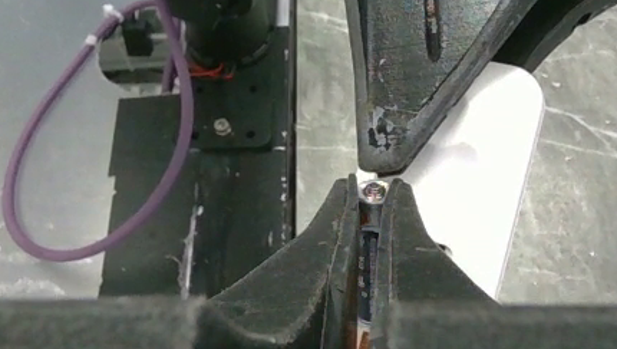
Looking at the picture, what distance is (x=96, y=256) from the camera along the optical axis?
44.0 cm

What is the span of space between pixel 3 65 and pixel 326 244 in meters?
0.49

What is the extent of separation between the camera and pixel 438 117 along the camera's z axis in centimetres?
16.6

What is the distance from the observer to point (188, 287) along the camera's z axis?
0.42 meters

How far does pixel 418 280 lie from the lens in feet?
0.28

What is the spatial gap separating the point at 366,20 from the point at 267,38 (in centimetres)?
32.5

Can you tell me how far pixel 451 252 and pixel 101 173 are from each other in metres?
0.35

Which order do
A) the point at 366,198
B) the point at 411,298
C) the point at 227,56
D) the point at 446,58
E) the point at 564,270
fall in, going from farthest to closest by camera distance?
the point at 227,56 → the point at 564,270 → the point at 446,58 → the point at 366,198 → the point at 411,298

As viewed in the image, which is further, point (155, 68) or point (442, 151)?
point (155, 68)

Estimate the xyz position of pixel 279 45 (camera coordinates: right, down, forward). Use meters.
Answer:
(-0.022, -0.104, 0.503)

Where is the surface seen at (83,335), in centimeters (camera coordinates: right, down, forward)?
(-1.1, 0.8, 3.5)

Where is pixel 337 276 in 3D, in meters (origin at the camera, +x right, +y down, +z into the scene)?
(0.005, 0.015, 0.092)

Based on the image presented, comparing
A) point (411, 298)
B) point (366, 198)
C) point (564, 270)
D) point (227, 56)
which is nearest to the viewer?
point (411, 298)

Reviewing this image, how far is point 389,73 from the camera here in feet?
0.56

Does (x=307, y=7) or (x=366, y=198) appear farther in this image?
(x=307, y=7)

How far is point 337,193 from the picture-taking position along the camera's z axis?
0.439ft

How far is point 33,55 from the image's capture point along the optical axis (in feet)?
1.70

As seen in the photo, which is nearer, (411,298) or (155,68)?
(411,298)

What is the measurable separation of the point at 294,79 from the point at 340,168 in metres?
0.09

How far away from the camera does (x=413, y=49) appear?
6.67 inches

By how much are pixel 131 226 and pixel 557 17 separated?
0.939 ft

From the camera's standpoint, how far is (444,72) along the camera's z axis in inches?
6.48

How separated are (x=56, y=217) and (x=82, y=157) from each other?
0.05m
